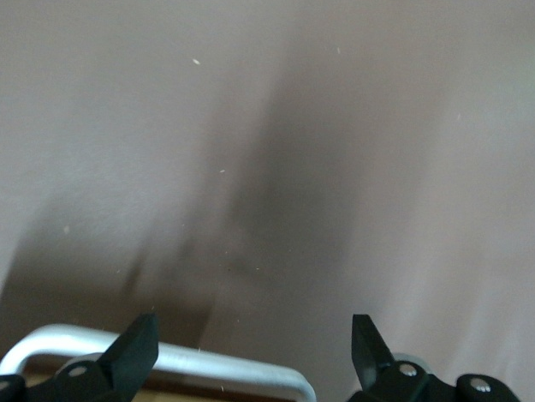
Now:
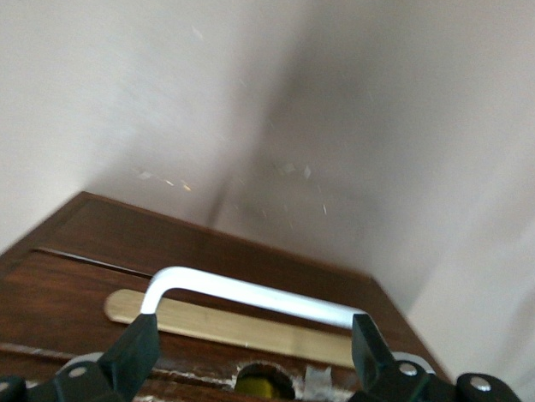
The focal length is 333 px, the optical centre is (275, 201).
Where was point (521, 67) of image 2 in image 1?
[402, 239]
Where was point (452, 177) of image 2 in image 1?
hidden
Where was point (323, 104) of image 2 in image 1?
[211, 293]
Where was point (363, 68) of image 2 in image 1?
[249, 256]
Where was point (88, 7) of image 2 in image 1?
out of view
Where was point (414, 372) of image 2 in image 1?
on the gripper
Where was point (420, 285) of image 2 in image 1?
out of view
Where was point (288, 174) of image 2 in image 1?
hidden
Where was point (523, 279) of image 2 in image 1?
out of view
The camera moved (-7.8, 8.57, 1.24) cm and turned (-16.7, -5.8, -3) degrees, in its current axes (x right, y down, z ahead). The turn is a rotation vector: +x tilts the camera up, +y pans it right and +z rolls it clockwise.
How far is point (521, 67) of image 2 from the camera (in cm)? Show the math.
Match in image 1: (402, 239)
Lens distortion: small
With the camera's turn undone = (402, 239) rotated by (16.7, 5.8, 3) degrees = (444, 149)
Disparity in y = 149 - 67 = 82 px
Pixels from centre = 149 - 201 = -52 px
Depth = (focal length · move down - pixels from centre · move ahead) / disparity = (333 · 8.57 - (-52) · 1.24) / 82 = (2853.81 - (-64.48)) / 82 = 2918.29 / 82 = 35.6 cm
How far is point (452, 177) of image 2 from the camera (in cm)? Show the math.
Match in image 1: hidden, so can't triangulate
Depth by eye ≈ 38.1 cm
